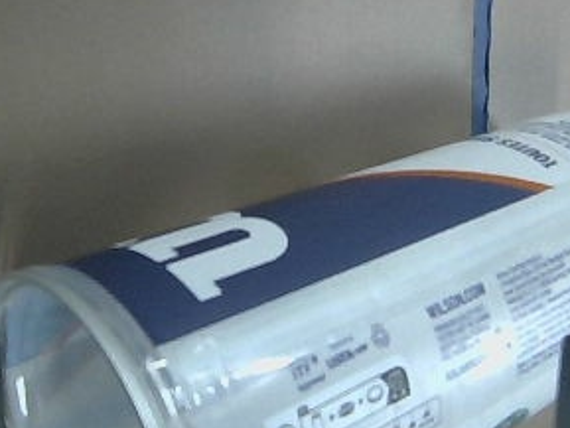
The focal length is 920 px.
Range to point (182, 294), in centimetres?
16.8 cm
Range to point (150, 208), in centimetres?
22.0 cm
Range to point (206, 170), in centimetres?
22.9 cm
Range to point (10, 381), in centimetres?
18.8 cm
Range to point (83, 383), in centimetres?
19.1 cm
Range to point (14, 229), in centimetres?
19.5 cm
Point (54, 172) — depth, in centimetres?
19.7 cm
